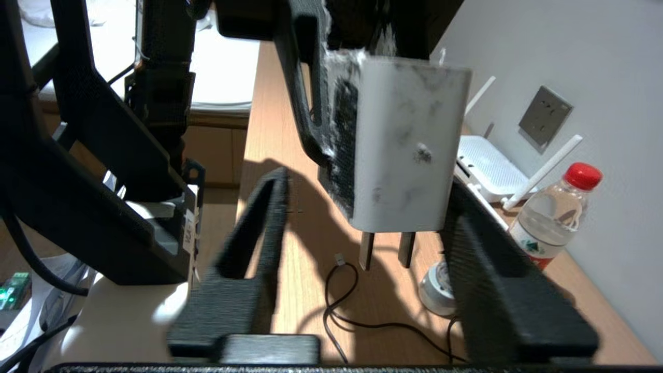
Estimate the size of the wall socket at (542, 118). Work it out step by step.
Real span: about 9.5 cm
Edges: (530, 136), (558, 96)
Apparent span = sqrt((558 - 530)^2 + (136 - 96)^2) = 49 px
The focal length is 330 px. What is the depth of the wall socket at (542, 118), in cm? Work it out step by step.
Depth = focal length * real span / apparent span = 330 * 9.5 / 49 = 64.0 cm
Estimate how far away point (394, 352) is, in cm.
38.0
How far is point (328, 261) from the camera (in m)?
0.474
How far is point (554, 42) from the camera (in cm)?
66.1
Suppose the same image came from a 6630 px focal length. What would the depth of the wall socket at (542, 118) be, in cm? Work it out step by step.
Depth = focal length * real span / apparent span = 6630 * 9.5 / 49 = 1285.4 cm
